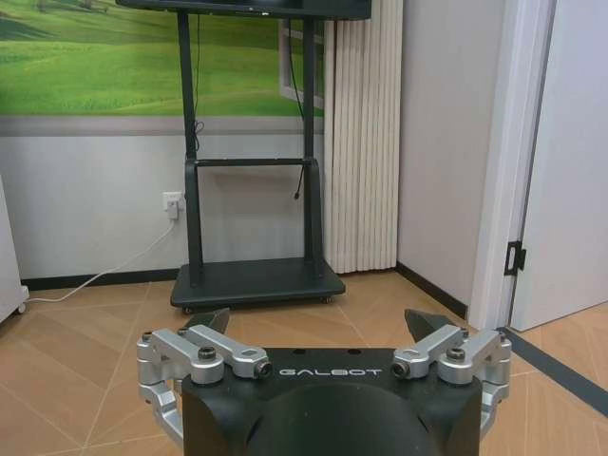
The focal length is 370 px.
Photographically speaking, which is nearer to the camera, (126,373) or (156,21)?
(126,373)

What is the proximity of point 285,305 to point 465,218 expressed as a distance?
2.581 ft

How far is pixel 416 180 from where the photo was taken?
5.513ft

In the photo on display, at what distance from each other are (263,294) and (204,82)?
96.2cm

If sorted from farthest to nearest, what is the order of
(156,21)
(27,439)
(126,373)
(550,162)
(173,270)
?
(173,270) > (156,21) > (550,162) > (126,373) > (27,439)

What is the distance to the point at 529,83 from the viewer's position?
3.715 feet

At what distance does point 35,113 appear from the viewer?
59.56 inches

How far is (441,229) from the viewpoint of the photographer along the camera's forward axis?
60.57 inches

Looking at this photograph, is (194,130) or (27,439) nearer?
(27,439)

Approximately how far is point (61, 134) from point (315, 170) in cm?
108.9

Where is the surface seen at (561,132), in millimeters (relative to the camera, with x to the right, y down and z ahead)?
(862, -321, 1193)

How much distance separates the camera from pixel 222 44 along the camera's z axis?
5.250 ft

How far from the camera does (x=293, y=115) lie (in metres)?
1.748

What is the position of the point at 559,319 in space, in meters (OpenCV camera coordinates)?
(0.991, 0.339, 1.387)

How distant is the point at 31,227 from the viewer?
1.620m

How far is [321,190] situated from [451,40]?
80.3 cm

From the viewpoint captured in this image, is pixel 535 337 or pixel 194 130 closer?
pixel 535 337

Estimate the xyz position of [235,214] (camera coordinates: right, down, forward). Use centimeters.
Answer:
(-30.9, -8.0, 180.8)

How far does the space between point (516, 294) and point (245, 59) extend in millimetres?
1453

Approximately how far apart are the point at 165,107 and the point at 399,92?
41.41 inches

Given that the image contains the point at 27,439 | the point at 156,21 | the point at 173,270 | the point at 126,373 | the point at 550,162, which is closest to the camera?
the point at 27,439

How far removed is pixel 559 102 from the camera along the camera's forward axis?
116.2 cm

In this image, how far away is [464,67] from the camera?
52.14 inches
